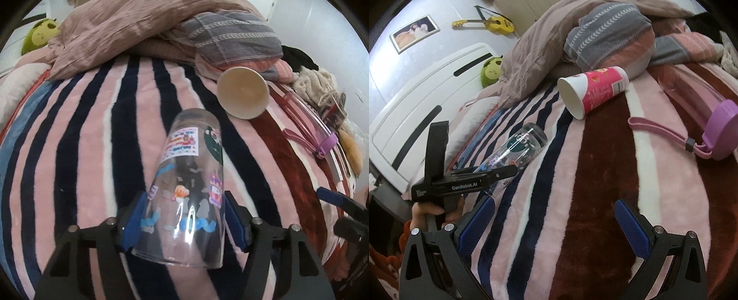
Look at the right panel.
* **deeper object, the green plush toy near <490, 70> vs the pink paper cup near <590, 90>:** The green plush toy.
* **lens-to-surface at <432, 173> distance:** 13.1 centimeters.
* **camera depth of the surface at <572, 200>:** 15.4 centimeters.
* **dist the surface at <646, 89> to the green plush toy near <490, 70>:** 117.1 centimeters.
